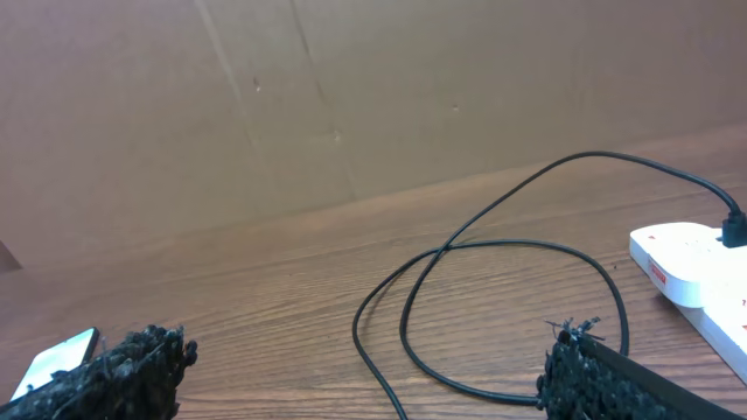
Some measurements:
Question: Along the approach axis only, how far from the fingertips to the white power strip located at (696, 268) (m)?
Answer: 0.151 meters

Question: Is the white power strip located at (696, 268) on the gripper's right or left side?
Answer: Right

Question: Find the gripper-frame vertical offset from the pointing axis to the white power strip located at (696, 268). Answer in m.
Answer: Down by 0.076 meters

